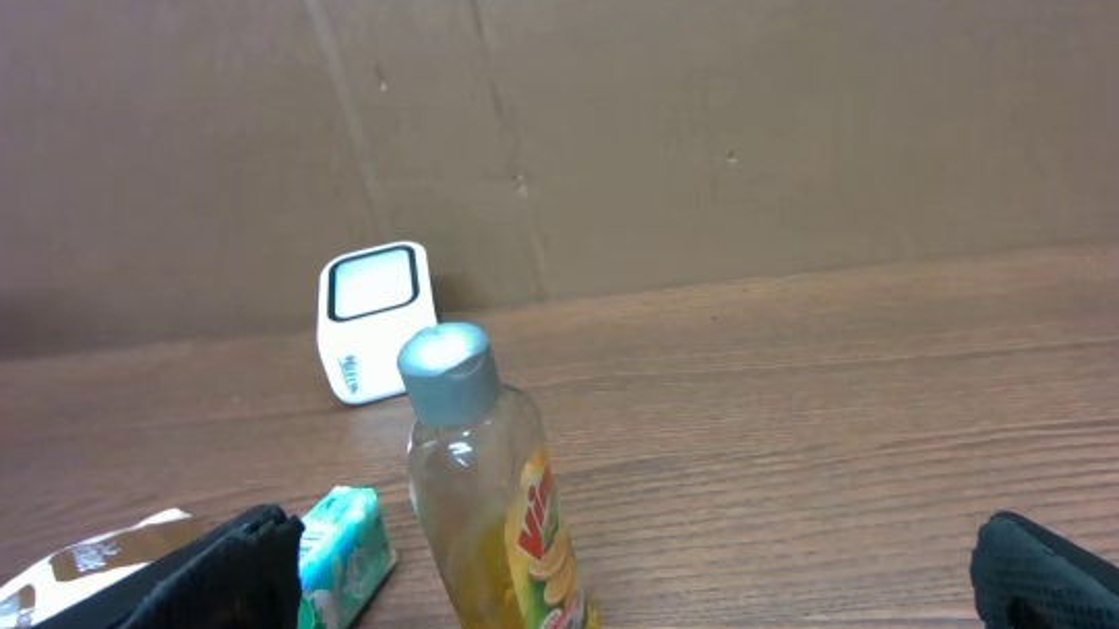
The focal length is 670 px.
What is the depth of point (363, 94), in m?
0.589
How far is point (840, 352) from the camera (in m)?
0.496
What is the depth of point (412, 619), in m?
0.328
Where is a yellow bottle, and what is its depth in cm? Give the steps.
Position in the image: (478, 454)
Edge pixels: (423, 524), (552, 486)
Apparent size = sqrt((552 - 423)^2 + (524 - 486)^2) = 134 px
True size ≈ 4.7 cm
Depth = focal length * true size / apparent size = 670 * 4.7 / 134 = 23.5 cm
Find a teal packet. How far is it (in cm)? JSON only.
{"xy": [344, 557], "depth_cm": 32.0}
